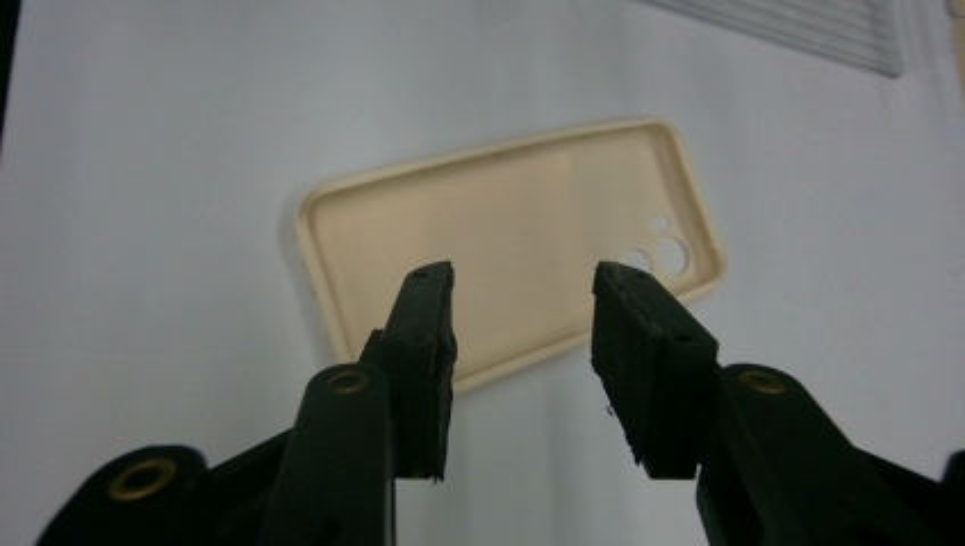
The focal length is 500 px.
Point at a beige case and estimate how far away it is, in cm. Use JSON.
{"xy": [513, 214], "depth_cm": 19.7}
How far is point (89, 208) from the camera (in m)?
0.149
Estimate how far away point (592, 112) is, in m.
0.220
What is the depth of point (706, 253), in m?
0.224
